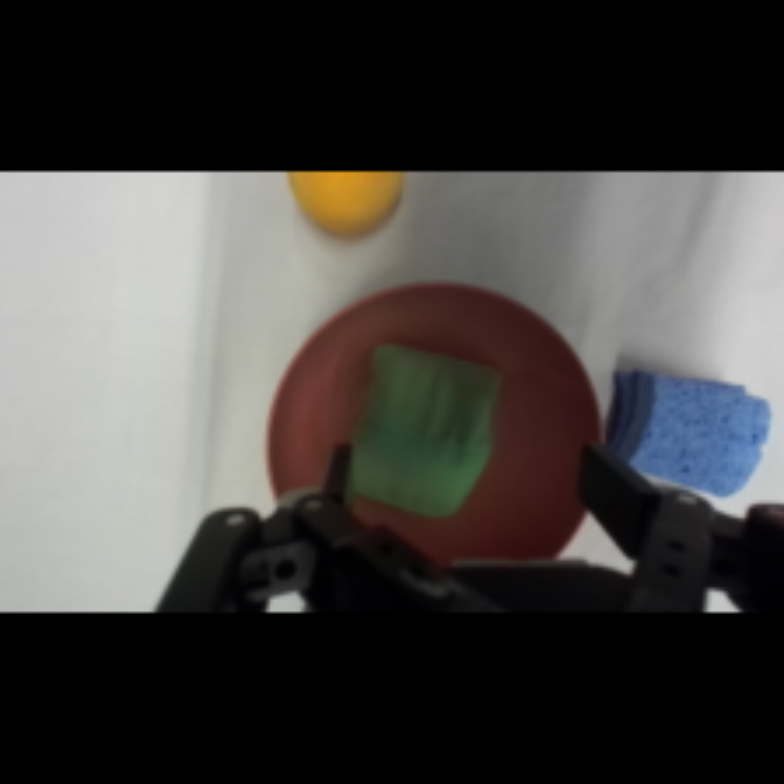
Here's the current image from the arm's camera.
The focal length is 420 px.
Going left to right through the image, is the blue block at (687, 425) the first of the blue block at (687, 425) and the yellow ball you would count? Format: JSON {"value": "no"}
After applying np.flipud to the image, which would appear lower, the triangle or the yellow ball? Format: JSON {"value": "the yellow ball"}
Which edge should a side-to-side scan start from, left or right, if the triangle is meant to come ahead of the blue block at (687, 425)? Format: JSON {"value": "left"}
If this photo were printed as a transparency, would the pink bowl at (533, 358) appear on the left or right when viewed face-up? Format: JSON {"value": "right"}
